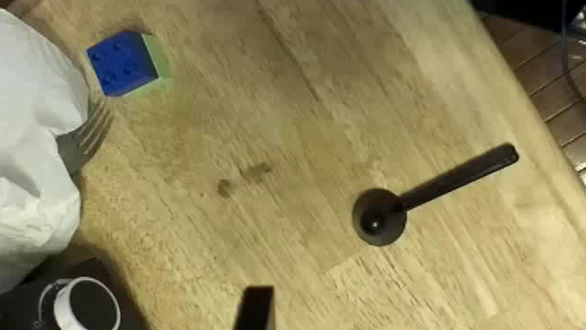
**How far from the black spoon at (379, 218) is the blue-green block at (123, 65)? Tell me briefly.**
Around 18.9 centimeters.

**Checking: how far is the black spoon at (379, 218) from my camera right now? Tell me briefly.**
Maybe 41.5 centimeters.

**From this vantage point, how far off is point (133, 172)? Answer in a sentence.**
That's 47.3 centimeters.

**Depth estimate for point (267, 254), please. Tell me briefly.**
44.7 centimeters from the camera.

